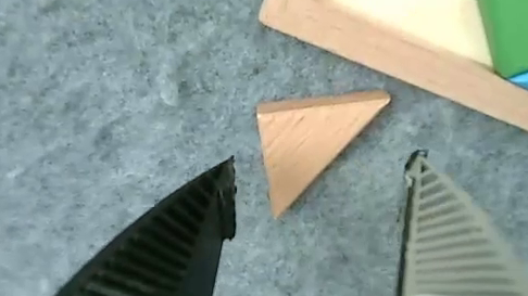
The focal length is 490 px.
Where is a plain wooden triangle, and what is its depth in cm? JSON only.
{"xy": [304, 132], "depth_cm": 13.0}
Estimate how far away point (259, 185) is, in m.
0.148
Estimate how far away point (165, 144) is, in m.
0.142
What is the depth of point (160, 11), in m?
0.125
